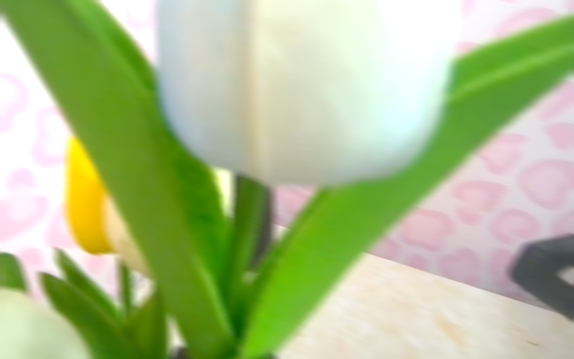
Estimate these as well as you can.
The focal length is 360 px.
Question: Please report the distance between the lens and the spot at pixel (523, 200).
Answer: 0.641 metres

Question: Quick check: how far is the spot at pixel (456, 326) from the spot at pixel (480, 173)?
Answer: 0.236 metres

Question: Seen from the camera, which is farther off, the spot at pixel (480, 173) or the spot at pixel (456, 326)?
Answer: the spot at pixel (480, 173)

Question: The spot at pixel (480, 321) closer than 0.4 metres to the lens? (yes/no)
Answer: no

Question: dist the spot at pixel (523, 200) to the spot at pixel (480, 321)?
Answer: 0.198 metres

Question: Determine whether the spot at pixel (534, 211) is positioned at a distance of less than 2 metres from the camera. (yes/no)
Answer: yes

